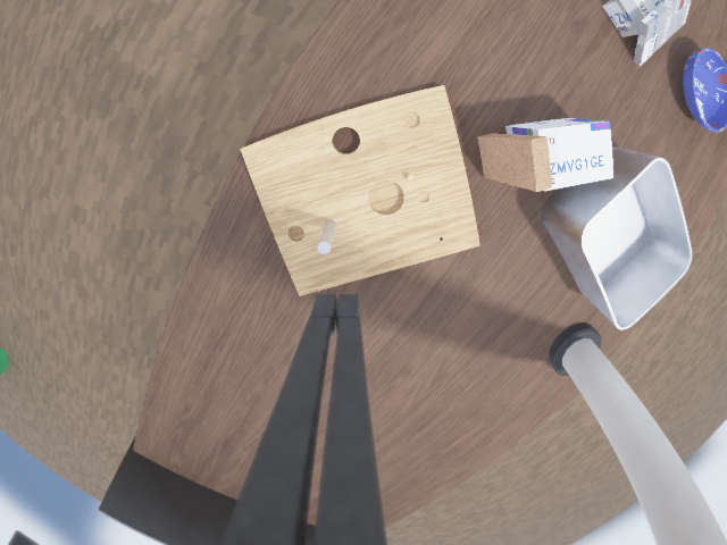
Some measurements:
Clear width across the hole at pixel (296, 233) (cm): 1.8 cm
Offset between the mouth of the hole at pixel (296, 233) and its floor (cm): 0.7 cm
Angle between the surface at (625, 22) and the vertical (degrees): 1 deg
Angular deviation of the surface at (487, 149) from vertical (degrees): 13 deg
